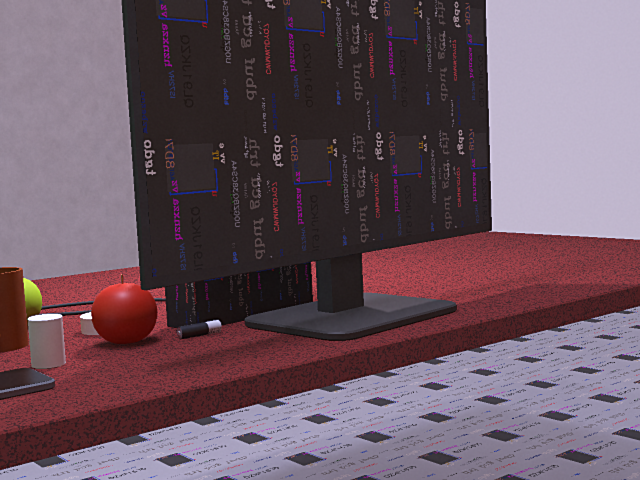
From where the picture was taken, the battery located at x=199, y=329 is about 1.017 meters away.
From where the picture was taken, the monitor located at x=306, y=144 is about 1.016 meters away.
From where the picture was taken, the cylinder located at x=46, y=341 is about 0.896 meters away.
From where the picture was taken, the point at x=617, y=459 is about 2.294 meters away.
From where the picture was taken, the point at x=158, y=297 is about 1.316 meters away.
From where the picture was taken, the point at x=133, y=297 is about 0.977 meters away.
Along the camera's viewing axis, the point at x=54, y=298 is 1.353 meters out.
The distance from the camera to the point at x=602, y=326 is 3.888 meters.
